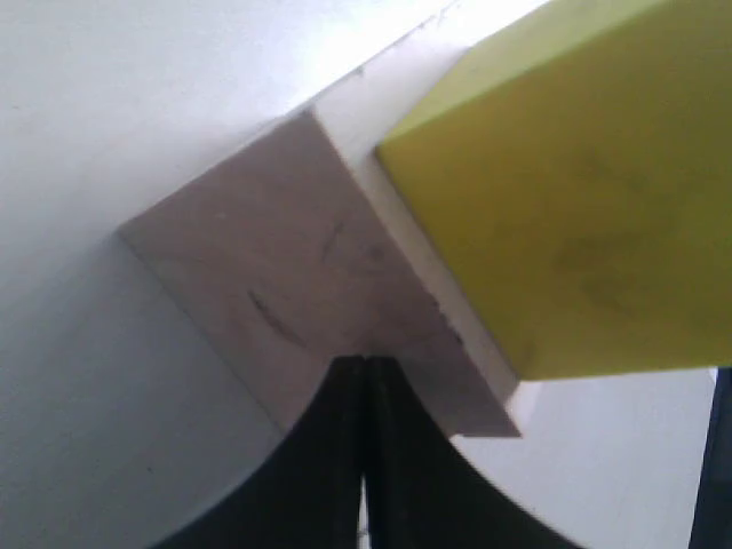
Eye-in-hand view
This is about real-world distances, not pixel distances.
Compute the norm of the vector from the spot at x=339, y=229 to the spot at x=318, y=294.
20 mm

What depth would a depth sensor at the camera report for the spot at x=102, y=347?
139 mm

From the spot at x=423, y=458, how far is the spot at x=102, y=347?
95 mm

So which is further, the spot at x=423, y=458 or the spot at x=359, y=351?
The spot at x=359, y=351

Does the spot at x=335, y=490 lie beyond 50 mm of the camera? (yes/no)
Yes

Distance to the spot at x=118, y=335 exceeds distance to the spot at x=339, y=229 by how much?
44 mm

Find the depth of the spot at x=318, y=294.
114 mm

